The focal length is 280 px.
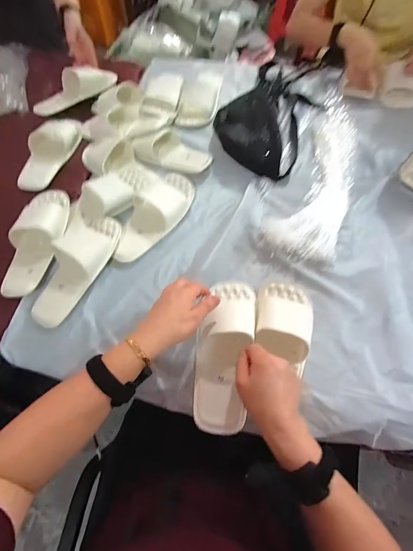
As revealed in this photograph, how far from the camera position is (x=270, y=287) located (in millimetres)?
507

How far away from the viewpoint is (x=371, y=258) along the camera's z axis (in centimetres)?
54.8

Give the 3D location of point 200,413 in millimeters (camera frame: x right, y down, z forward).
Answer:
(-8, 210, 428)

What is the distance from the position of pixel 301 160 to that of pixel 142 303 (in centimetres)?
50.3

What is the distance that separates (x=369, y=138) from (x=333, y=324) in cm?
51.5

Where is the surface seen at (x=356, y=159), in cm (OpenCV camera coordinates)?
(36.2, -28.0, 67.7)

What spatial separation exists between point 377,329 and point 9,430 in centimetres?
54.1

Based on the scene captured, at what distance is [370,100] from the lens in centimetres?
78.8

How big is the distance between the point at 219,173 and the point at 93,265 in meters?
0.354

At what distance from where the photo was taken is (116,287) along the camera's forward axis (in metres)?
0.523

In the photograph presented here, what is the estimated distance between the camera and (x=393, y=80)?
77.7 centimetres

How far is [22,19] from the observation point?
0.925m

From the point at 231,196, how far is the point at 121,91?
409 millimetres

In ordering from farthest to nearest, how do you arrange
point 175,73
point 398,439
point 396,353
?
point 175,73
point 396,353
point 398,439

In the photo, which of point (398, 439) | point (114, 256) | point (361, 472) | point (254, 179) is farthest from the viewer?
point (361, 472)

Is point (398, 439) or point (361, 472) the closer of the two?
point (398, 439)

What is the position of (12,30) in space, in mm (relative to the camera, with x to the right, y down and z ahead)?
(-641, -806, 925)

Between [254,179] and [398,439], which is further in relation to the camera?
[254,179]

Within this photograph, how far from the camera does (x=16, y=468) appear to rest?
28.5 cm

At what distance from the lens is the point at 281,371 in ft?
1.196

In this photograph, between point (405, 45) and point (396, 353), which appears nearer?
point (396, 353)

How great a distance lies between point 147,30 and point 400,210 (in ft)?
3.780

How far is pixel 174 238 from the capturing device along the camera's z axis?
577 millimetres
